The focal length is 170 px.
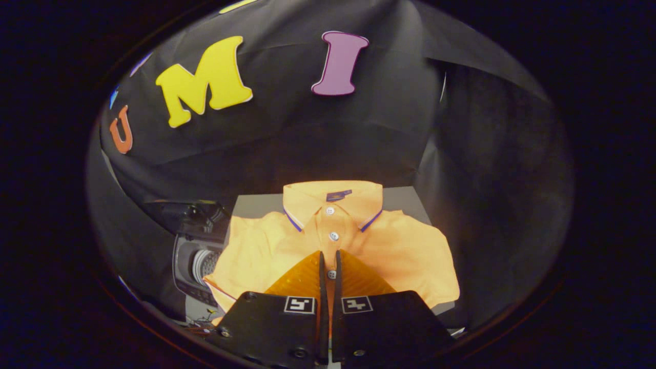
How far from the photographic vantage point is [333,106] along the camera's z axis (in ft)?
1.543

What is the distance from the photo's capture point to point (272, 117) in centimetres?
46.2

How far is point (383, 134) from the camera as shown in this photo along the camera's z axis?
0.542 metres

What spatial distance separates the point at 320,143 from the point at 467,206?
565mm

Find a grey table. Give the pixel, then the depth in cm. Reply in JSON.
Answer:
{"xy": [404, 201], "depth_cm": 29.3}

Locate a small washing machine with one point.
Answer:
(198,267)

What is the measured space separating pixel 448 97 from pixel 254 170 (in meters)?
0.774

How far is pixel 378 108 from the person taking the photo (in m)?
0.469

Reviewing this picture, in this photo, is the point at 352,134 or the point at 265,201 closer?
the point at 265,201

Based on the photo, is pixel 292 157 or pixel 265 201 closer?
pixel 265 201

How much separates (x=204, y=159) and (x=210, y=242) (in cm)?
38.1

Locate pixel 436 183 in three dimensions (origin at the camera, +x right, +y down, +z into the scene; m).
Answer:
(0.390, -0.014, 0.534)

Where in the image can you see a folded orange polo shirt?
(404, 251)

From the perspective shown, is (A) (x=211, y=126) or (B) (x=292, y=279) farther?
(A) (x=211, y=126)

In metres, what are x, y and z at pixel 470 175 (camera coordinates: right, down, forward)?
(0.406, -0.039, 0.358)

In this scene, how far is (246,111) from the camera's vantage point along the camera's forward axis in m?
0.423

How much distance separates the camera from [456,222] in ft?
1.473

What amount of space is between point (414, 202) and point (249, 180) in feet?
2.087

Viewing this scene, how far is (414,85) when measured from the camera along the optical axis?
37.6cm

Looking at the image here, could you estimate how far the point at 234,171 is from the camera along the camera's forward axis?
0.603 m
